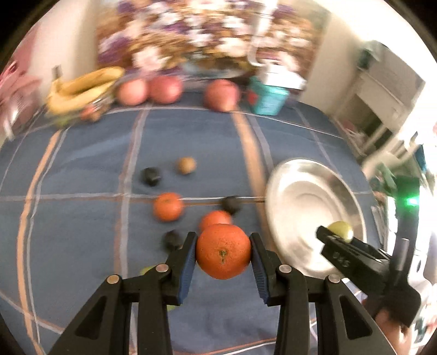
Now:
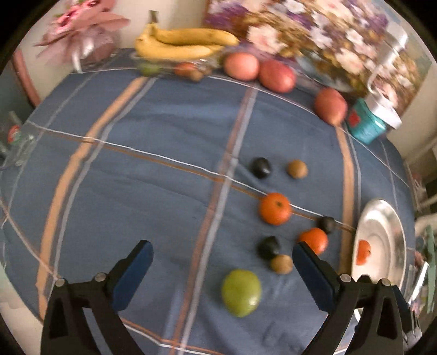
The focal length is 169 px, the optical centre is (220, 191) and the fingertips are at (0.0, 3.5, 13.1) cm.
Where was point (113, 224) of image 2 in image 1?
[58, 260]
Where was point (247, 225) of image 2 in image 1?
[150, 228]
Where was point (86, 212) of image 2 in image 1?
[40, 257]
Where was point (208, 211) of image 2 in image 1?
[116, 227]
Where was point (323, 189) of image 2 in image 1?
[221, 174]
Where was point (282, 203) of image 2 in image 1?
[169, 200]
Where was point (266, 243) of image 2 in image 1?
[167, 239]
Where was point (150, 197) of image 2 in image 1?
[76, 228]
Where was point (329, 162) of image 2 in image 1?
[225, 147]
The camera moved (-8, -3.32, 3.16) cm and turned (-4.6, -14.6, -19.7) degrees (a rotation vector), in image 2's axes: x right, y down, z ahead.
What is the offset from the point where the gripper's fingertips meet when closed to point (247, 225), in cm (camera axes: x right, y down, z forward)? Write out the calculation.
In image 1: (150, 228)
Lens distortion: too large to triangulate
Depth: about 19.7 cm
Right of the camera = (x - centre x) * depth / focal length = (247 - 220) * 19.7 / 169 = 3.1 cm
Down from the camera = (y - centre y) * depth / focal length = (225 - 191) * 19.7 / 169 = 4.0 cm
Offset = (right, down, depth) - fingertips = (3.1, 4.0, 19.7) - (0.0, 3.5, 13.1) = (3.1, 0.5, 6.6) cm
Is that point where the fingertips would close? no
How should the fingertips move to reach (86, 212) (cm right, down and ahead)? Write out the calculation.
In image 1: (40, 257)
Lens distortion: too large to triangulate
Depth: about 17.1 cm
Right of the camera: about -17.9 cm
Down from the camera: about 2.8 cm
Offset = (right, down, depth) - fingertips = (-17.9, 2.8, 17.1) - (0.0, 3.5, 13.1) = (-17.9, -0.7, 4.0) cm
Is that point where the fingertips would close? no
